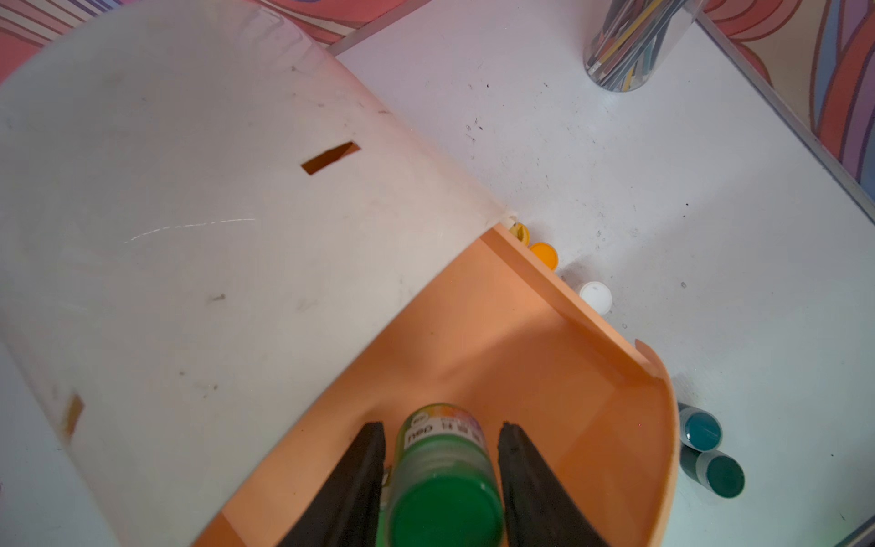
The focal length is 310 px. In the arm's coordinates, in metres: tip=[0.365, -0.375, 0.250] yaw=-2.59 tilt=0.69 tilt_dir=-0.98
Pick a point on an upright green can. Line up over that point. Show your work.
Upright green can: at (444, 512)
Spot straight below the gripper: (439, 442)
Gap right in the image ≈ 0.001 m
Gap up in the image ≈ -0.011 m
Image right, in the arm's axes = (cos(yaw), sin(yaw)) = (cos(-2.59), sin(-2.59)) = (-0.852, -0.524)
Image up, in the arm's axes = (-sin(yaw), cos(yaw)) = (0.524, -0.852)
Move = gap right × image right + gap up × image up = 0.001 × (-0.852, -0.524) + (-0.011) × (0.524, -0.852) = (-0.007, 0.009) m
New position = tip + move = (0.365, -0.375) + (-0.007, 0.009) = (0.358, -0.366) m
Distance to move = √((-0.007)² + 0.009²) = 0.011 m
Already lined up (within 0.02 m)? 0.011 < 0.02, so yes
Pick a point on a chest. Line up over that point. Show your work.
Chest: at (212, 212)
Spot straight below the gripper: (439, 442)
Gap right in the image ≈ -0.075 m
Gap up in the image ≈ 0.067 m
Image right, in the arm's axes = (cos(yaw), sin(yaw)) = (cos(-2.59), sin(-2.59)) = (-0.852, -0.524)
Image up, in the arm's axes = (-sin(yaw), cos(yaw)) = (0.524, -0.852)
Move = gap right × image right + gap up × image up = -0.075 × (-0.852, -0.524) + 0.067 × (0.524, -0.852) = (0.099, -0.018) m
New position = tip + move = (0.365, -0.375) + (0.099, -0.018) = (0.464, -0.393) m
Distance to move = √(0.099² + (-0.018)²) = 0.101 m
Already lined up (within 0.02 m)? 0.101 ≥ 0.02, so no
